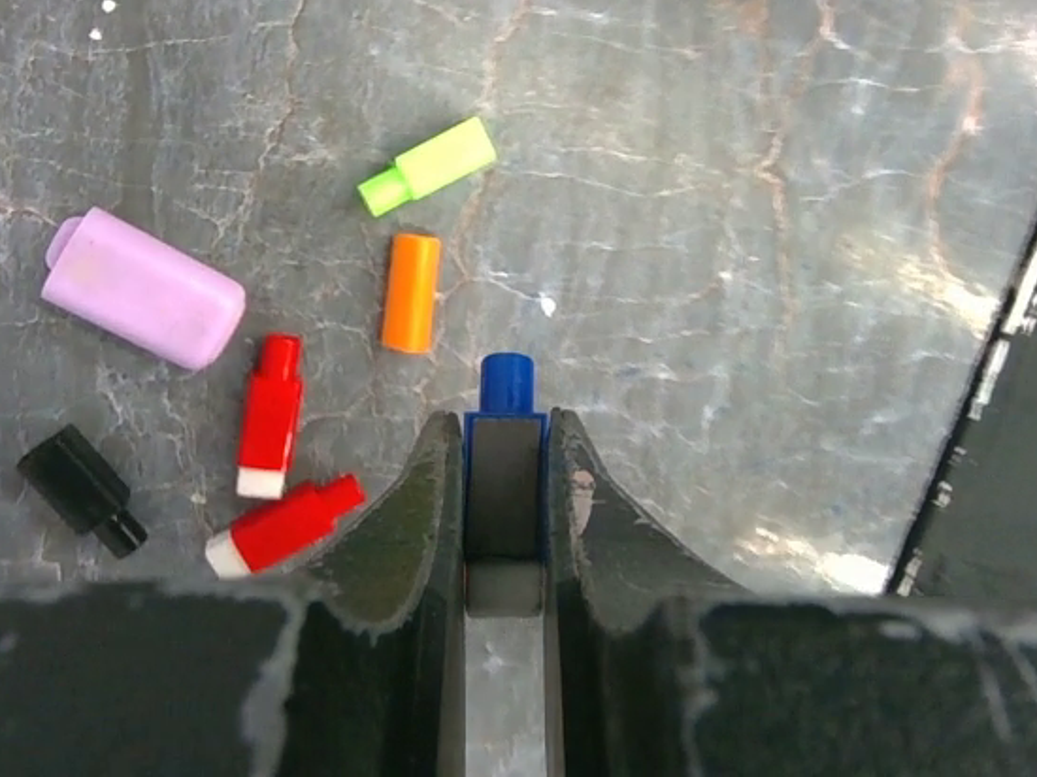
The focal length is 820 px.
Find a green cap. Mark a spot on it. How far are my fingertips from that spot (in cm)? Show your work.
Where the fingertips would meet: pixel (509, 429), depth ≈ 14.9 cm
Green cap: pixel (459, 149), depth ≈ 20.6 cm
Forward = object depth - fingertip depth = 20.6 - 14.9 = 5.7 cm
Right of the fingertips ≈ -1.3 cm
Down from the fingertips ≈ -6.3 cm
Straight-line distance = √(forward² + right² + down²) = √(5.7² + (-1.3)² + (-6.3)²) = 8.6 cm
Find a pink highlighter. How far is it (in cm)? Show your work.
Position in the image: (127, 281)
Edges: (119, 335), (164, 244)
Apparent size = √((164 - 119)² + (335 - 244)²) = 102 px
Actual size ≈ 2.3 cm
Depth = focal length × actual size / apparent size = 820 × 2.3 / 102 = 18.5 cm
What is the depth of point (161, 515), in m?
0.207
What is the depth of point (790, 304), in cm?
25.9
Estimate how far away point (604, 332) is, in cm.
23.9
